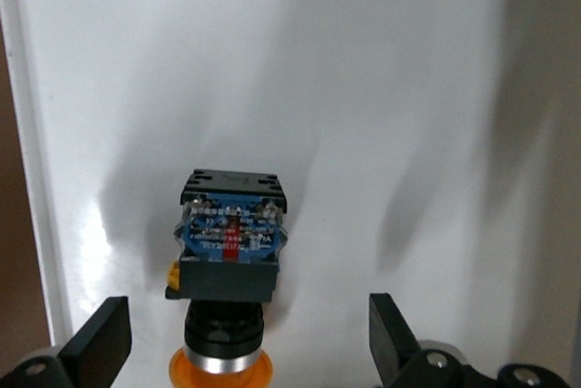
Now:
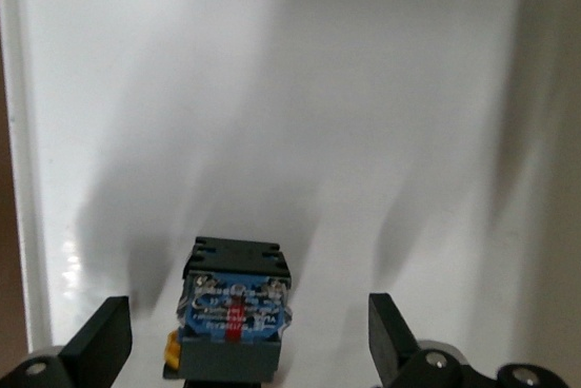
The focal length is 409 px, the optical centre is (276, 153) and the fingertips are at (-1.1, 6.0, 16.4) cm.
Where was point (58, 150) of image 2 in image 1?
[58, 84]
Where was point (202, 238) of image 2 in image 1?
[200, 170]
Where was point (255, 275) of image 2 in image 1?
[249, 195]
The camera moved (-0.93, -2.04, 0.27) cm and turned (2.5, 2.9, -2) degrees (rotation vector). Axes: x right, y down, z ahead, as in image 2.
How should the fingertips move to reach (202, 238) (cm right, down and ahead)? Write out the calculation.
Same point in image 1: (200, 170)
Lens distortion: small
With the camera's turn undone = (200, 170) rotated by (-2.5, -2.9, 2) degrees = (177, 185)
Shift in y = 185 - 238 = -53 px
Pixels from centre = 185 - 153 = 32 px
Depth = (focal length * move down - pixels from centre * move ahead) / shift = (409 * (-2.04) - 32 * 0.27) / (-53) = (-834.36 - 8.64) / (-53) = -843 / (-53) = 15.9 cm
Right of the camera = (x - centre x) * depth / focal length = (202 - 276) * 15.9 / 409 = -2.9 cm
Down from the camera = (y - centre y) * depth / focal length = (238 - 153) * 15.9 / 409 = 3.3 cm
From the fingertips = (right, down, depth) - fingertips = (-2.9, 3.3, 15.9) - (-1.1, 6.0, 16.4) = (-1.8, -2.7, -0.5) cm
Would the fingertips close on that exact spot? no
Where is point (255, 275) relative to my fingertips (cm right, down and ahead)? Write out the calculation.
Same point in image 1: (249, 195)
Lens distortion: small
With the camera's turn undone = (249, 195) rotated by (-2.5, -2.9, 2) degrees = (226, 212)
Shift in y = 212 - 275 = -63 px
Pixels from centre = 212 - 153 = 59 px
Depth = (focal length * move down - pixels from centre * move ahead) / shift = (409 * (-2.04) - 59 * 0.27) / (-63) = (-834.36 - 15.93) / (-63) = -850.29 / (-63) = 13.5 cm
Right of the camera = (x - centre x) * depth / focal length = (255 - 276) * 13.5 / 409 = -0.7 cm
Down from the camera = (y - centre y) * depth / focal length = (275 - 153) * 13.5 / 409 = 4.0 cm
From the fingertips = (right, down, depth) - fingertips = (-0.7, 4.0, 13.5) - (-1.1, 6.0, 16.4) = (0.4, -2.0, -2.9) cm
Would the fingertips close on that exact spot? no
